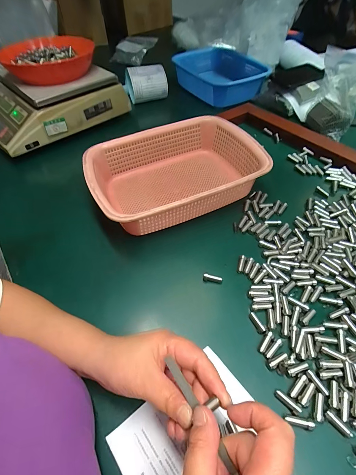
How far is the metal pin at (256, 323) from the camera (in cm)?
31.4
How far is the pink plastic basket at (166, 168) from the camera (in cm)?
44.5
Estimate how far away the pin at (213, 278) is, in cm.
35.5
